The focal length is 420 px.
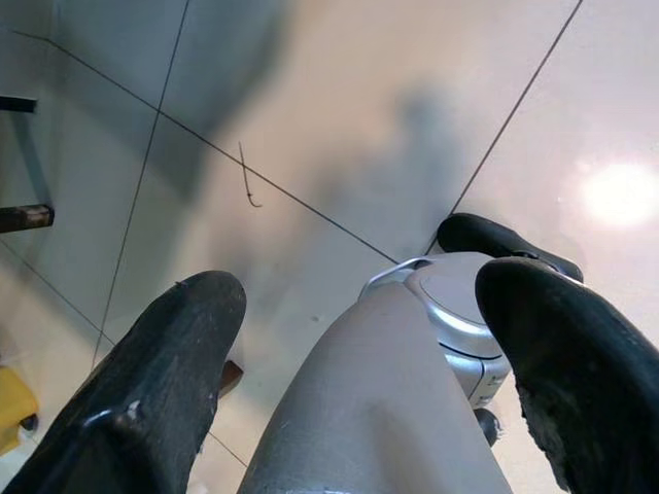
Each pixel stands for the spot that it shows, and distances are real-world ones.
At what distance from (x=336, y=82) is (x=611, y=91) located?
0.359m

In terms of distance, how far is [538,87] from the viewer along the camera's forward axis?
533mm

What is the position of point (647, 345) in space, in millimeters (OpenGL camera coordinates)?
(49, -16, -63)

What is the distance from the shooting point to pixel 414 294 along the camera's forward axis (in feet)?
0.755

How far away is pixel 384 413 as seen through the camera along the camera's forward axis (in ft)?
0.442

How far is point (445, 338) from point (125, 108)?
0.847 meters

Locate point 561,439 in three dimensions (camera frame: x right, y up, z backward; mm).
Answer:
(42, -36, -73)

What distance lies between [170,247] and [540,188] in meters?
0.683

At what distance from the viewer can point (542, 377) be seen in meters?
0.078

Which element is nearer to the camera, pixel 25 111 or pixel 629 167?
pixel 629 167

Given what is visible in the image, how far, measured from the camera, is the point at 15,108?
932mm

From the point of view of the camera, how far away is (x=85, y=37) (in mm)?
876

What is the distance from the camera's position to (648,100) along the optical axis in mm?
487

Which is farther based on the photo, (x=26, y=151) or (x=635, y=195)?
(x=26, y=151)

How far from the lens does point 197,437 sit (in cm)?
7.5

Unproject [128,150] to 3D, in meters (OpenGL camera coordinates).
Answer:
(-0.415, 0.184, -0.864)

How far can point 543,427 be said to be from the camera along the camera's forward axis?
7.8 cm

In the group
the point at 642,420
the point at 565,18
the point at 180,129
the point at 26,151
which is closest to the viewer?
the point at 642,420

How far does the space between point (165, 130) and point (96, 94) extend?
20.4 centimetres

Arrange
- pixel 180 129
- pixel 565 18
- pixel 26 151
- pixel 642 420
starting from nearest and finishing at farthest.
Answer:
pixel 642 420 < pixel 565 18 < pixel 180 129 < pixel 26 151

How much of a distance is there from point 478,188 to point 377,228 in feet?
0.508

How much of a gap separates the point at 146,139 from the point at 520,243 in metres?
0.719

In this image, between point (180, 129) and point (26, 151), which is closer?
point (180, 129)
